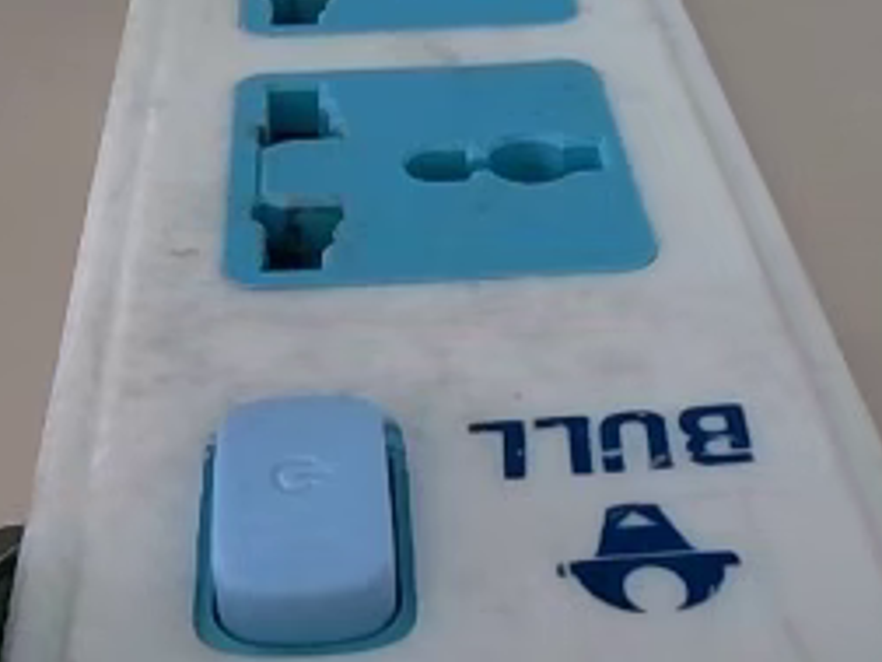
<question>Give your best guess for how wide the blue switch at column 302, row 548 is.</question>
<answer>I'd put it at 11 millimeters.</answer>
